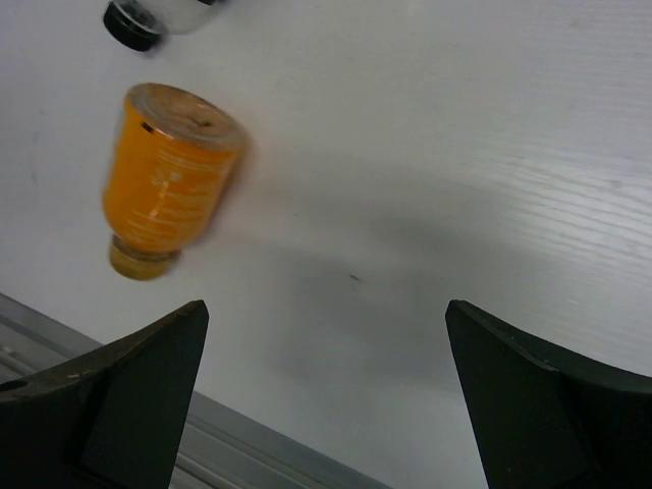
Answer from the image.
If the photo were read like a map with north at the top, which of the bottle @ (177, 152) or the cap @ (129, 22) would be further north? the cap
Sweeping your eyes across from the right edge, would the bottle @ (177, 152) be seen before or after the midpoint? after
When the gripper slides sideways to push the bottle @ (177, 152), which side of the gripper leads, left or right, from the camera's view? left
